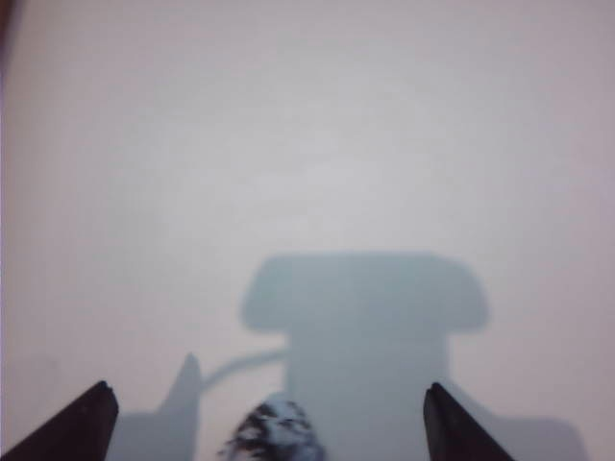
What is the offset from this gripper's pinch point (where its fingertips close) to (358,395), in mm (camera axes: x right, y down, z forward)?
(24, 19, 51)

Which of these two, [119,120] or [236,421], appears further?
[119,120]

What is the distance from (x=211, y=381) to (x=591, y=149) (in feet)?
0.554

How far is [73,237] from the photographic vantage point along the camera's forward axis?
169 millimetres

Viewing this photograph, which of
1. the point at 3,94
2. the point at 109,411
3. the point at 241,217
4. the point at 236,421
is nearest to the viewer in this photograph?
the point at 109,411

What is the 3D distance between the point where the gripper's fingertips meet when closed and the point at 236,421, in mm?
59

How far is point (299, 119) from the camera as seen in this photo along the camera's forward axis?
0.183 metres

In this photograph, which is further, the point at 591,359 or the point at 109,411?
the point at 591,359

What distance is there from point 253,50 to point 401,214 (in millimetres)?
99

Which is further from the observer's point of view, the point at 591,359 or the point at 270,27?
the point at 270,27

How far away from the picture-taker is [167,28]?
201mm

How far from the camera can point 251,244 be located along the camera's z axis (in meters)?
0.166

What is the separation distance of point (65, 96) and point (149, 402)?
0.440ft

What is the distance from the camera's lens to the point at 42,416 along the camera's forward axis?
0.487 ft

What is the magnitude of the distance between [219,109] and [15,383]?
127 mm

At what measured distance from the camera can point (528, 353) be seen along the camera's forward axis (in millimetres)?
150

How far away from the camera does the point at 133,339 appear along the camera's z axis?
0.156 metres

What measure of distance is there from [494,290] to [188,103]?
14.3cm

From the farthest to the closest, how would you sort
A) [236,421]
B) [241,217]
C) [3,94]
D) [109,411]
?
[3,94] → [241,217] → [236,421] → [109,411]

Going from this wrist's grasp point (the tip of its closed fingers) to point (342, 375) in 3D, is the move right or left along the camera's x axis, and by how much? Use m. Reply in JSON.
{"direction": "right", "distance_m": 0.019}

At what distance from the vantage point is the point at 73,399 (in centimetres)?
15.0

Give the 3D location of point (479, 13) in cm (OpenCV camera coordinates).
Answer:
(7.4, -9.6, 19.7)

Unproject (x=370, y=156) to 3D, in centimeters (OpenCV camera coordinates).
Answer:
(2.3, -2.9, 17.6)

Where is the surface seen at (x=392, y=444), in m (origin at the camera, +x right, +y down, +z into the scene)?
(0.026, 0.070, 0.142)

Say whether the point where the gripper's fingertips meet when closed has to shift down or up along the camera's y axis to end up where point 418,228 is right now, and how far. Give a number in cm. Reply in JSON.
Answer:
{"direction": "up", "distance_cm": 3.8}

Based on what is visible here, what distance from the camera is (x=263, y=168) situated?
0.577 ft

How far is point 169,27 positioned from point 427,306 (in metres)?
0.166
